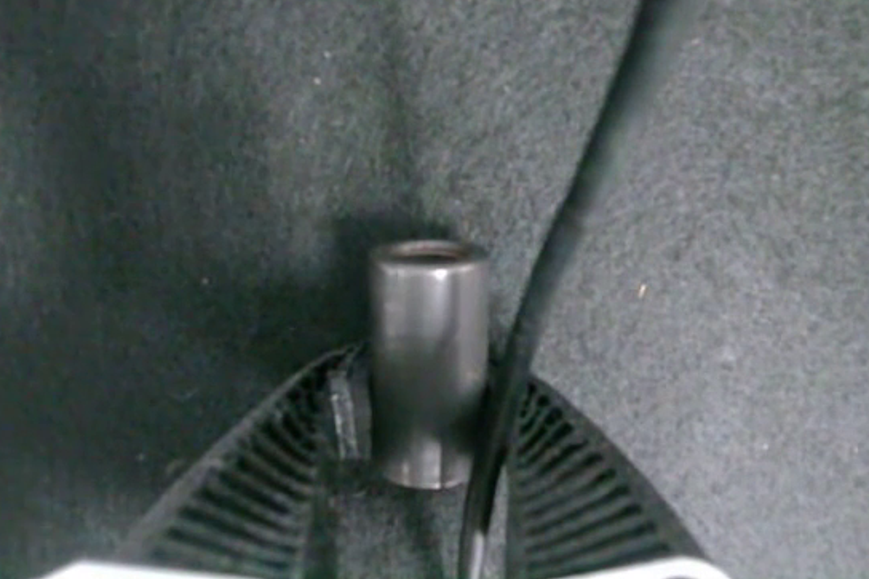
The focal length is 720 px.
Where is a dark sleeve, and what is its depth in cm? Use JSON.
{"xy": [425, 354], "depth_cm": 10.5}
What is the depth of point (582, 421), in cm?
10.3
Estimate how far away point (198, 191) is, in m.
0.12
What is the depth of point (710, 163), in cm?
12.1
